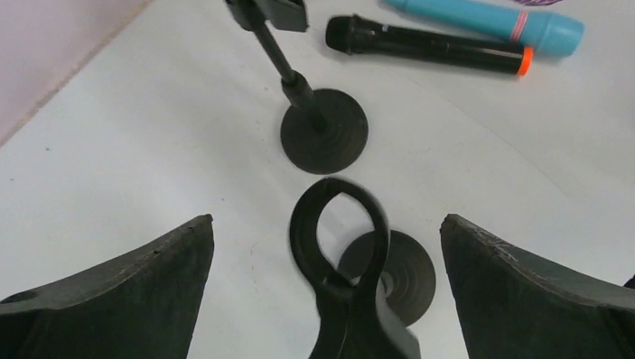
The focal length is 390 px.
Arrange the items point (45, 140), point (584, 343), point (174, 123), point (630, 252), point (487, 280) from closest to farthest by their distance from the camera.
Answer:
point (584, 343), point (487, 280), point (630, 252), point (174, 123), point (45, 140)

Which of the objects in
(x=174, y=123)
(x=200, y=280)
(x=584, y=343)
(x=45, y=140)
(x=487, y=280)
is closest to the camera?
(x=584, y=343)

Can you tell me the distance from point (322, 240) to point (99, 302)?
39.1cm

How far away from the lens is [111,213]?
1.747ft

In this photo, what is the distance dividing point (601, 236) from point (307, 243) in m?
0.382

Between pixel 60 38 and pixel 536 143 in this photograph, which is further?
pixel 60 38

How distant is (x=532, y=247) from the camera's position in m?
0.411

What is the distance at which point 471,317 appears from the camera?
0.379 ft

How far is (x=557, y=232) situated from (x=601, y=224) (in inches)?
1.76

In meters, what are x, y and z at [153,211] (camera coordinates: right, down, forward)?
(-0.217, 0.042, 0.519)

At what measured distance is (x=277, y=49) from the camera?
0.295m

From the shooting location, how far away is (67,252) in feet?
1.755

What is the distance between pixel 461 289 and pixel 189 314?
0.088 m

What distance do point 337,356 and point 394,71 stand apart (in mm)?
396

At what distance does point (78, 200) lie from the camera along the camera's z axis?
54.9 cm

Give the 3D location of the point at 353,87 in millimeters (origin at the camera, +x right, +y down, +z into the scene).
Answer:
(46, -118, 494)

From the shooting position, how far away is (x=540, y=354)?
7.8cm

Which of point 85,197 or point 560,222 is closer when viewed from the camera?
point 560,222

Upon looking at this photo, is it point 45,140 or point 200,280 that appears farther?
point 45,140

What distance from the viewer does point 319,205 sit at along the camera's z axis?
0.176m

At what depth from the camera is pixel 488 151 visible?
0.442 m

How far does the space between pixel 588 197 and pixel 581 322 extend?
0.424 meters

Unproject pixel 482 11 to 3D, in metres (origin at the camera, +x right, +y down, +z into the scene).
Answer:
(0.193, -0.197, 0.443)
